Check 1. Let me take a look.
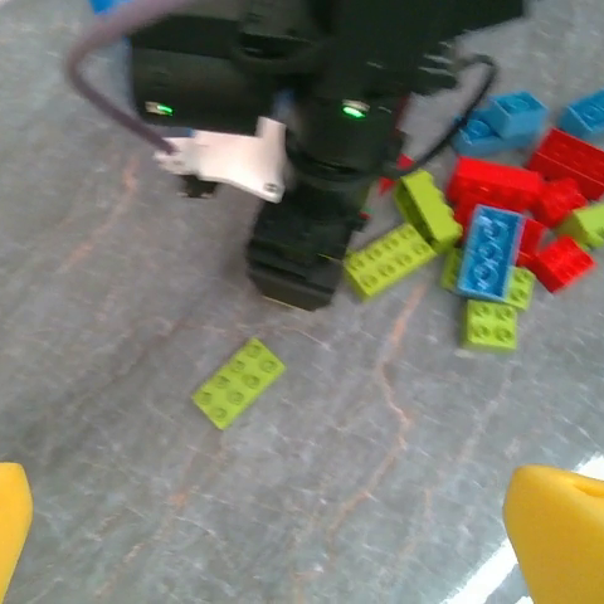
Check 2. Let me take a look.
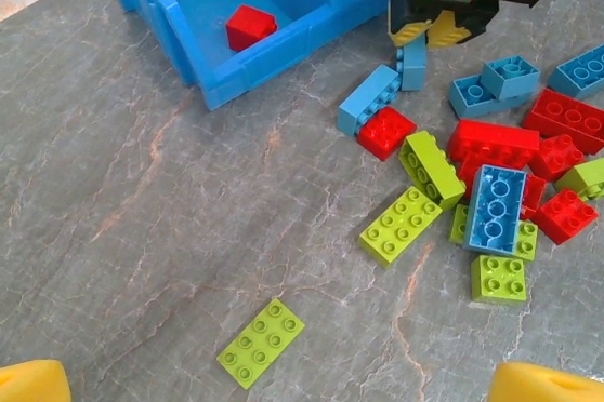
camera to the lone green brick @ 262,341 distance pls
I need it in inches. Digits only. 12.4
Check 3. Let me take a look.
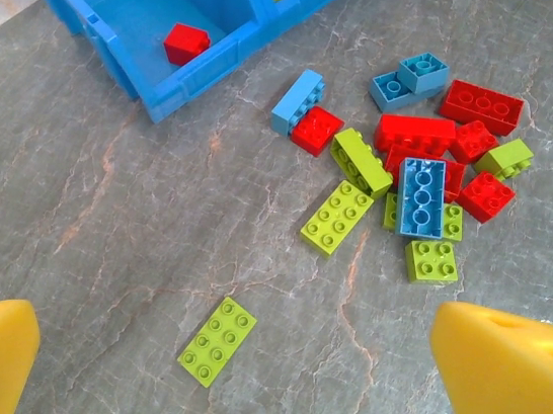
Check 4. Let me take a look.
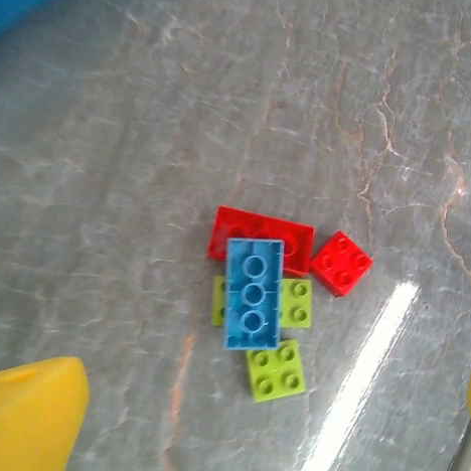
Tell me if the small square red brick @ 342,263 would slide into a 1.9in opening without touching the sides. yes
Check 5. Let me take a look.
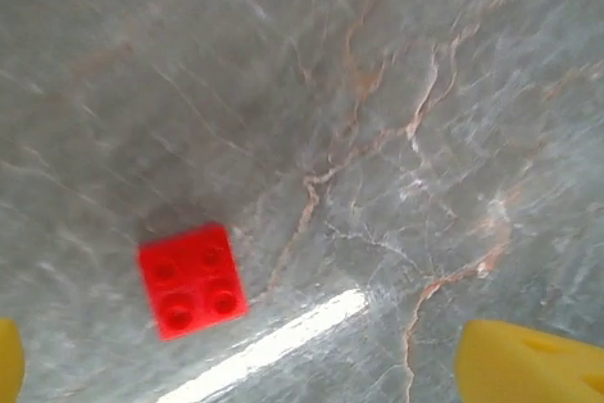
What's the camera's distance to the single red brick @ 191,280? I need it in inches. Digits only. 6.7
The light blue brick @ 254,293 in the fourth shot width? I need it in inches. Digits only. 1.3
